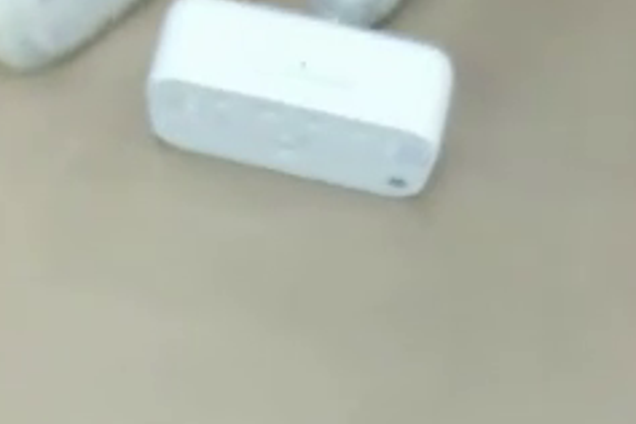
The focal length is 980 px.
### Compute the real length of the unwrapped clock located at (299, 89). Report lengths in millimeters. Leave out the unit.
133

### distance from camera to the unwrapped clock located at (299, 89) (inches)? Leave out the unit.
16.4

